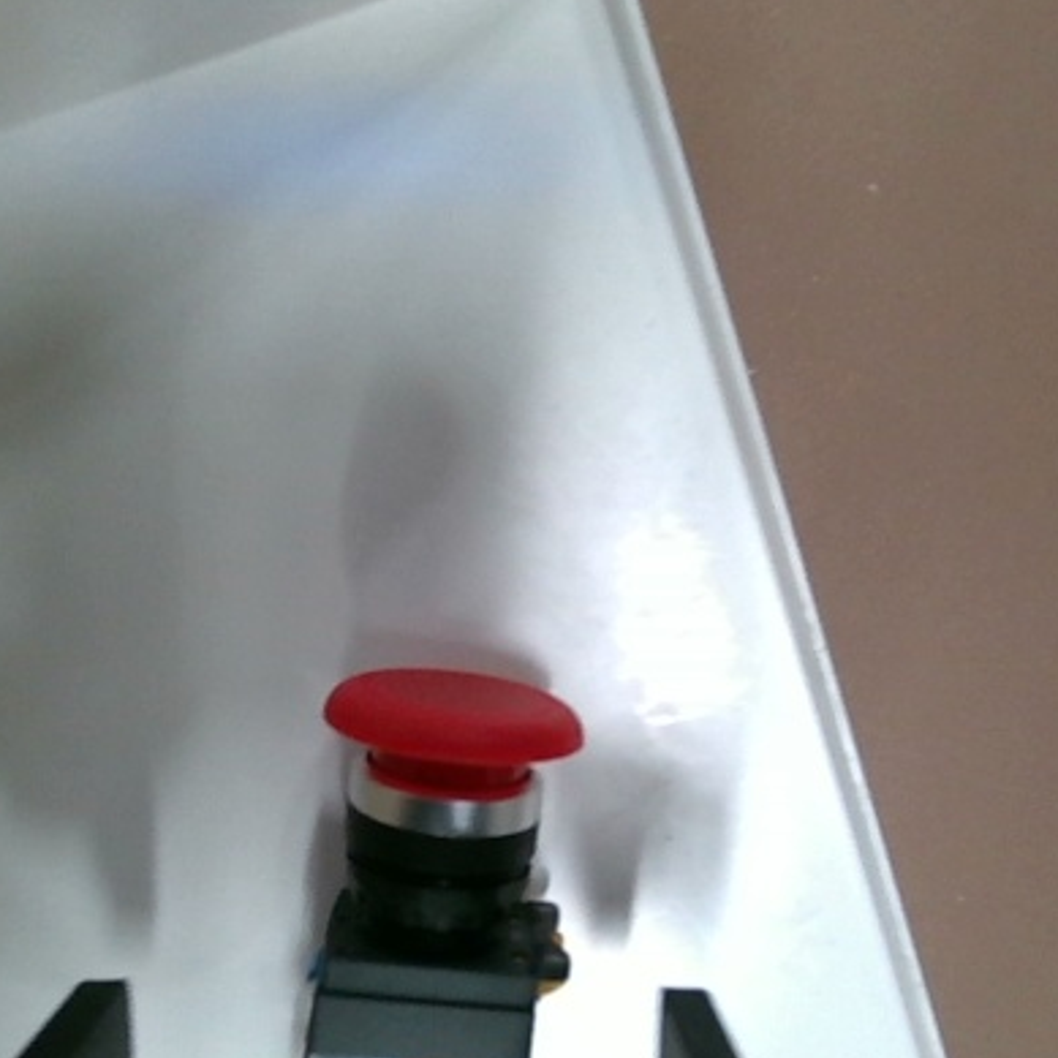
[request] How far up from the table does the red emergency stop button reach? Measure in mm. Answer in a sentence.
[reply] Its top is 26 millimeters up.
